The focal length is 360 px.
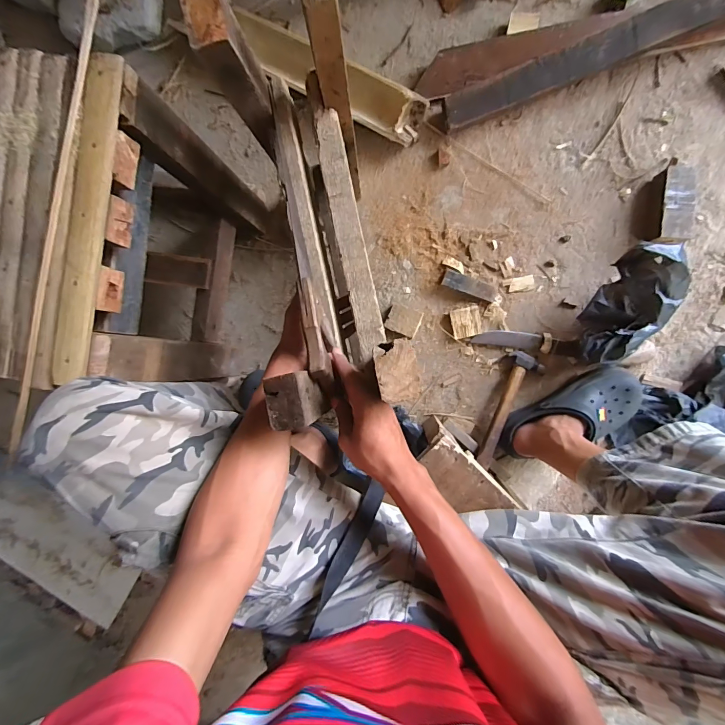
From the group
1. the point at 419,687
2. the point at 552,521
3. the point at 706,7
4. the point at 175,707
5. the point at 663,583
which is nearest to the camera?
the point at 175,707

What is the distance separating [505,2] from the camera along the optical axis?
0.735m

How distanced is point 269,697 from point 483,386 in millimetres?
616

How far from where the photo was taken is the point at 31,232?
411mm

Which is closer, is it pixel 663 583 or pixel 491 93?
pixel 663 583

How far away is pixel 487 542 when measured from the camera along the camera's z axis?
0.426 m

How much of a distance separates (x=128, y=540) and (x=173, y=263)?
479 millimetres

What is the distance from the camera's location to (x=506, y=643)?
0.319 meters

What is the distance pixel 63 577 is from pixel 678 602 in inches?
44.48

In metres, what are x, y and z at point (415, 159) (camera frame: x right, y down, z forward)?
(0.112, -0.429, 0.759)

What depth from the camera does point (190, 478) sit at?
38.1 cm

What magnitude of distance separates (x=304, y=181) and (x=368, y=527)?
0.465m

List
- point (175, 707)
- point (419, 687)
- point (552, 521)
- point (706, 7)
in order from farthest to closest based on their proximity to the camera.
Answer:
point (706, 7)
point (552, 521)
point (419, 687)
point (175, 707)

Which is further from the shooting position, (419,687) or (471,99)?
(471,99)

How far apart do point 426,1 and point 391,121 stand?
26.2 centimetres

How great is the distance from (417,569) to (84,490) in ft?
1.174

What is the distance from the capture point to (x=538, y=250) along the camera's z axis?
73.9 cm

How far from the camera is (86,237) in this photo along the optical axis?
400 millimetres

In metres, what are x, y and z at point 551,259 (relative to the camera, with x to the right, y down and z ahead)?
(0.389, -0.211, 0.736)

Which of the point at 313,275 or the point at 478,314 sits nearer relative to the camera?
the point at 313,275

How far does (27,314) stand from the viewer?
40.8 cm

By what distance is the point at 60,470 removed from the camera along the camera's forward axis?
328 mm

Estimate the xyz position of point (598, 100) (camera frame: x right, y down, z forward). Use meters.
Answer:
(0.470, -0.522, 0.713)
